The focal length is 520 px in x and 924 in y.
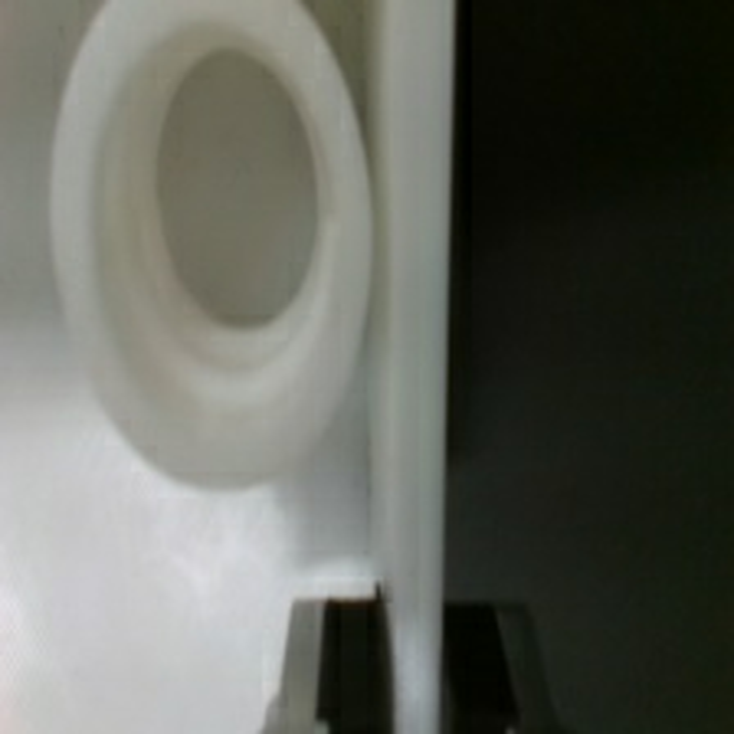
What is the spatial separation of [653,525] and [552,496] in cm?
2.5

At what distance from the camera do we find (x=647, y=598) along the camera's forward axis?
0.116 meters

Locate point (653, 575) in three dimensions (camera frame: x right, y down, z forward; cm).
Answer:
(6.3, 2.7, 11.6)

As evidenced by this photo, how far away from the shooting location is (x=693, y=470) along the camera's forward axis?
0.367ft

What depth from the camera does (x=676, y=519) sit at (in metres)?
0.114

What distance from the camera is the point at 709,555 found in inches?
4.60

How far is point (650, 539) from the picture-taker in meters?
0.114

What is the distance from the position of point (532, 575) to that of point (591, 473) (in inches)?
0.68

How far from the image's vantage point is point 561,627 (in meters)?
0.114

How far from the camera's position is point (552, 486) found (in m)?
0.107

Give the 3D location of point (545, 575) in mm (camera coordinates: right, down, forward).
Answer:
(37, 26, 111)

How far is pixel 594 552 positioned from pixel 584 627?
1.1cm

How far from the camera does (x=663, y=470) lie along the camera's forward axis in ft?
0.363

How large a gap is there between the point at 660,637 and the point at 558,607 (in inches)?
1.05

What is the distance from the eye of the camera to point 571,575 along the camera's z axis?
0.112 metres

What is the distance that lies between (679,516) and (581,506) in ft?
0.077

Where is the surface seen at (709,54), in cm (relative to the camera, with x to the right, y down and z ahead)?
(6.2, -3.2, 9.5)
